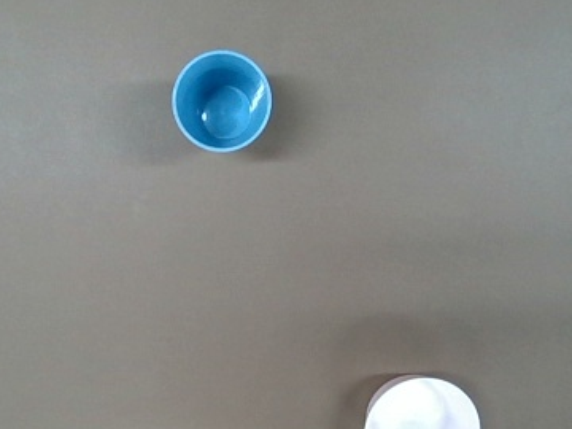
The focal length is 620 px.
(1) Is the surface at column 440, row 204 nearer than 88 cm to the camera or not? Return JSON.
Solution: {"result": true}
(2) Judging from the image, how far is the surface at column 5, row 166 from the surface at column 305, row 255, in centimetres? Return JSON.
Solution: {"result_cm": 31.9}
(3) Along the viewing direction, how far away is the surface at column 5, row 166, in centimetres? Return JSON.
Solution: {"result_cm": 60.9}
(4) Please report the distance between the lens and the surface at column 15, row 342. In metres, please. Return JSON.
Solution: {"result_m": 0.622}
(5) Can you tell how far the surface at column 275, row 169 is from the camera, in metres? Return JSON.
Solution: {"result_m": 0.631}
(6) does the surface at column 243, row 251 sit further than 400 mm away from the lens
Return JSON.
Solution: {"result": true}
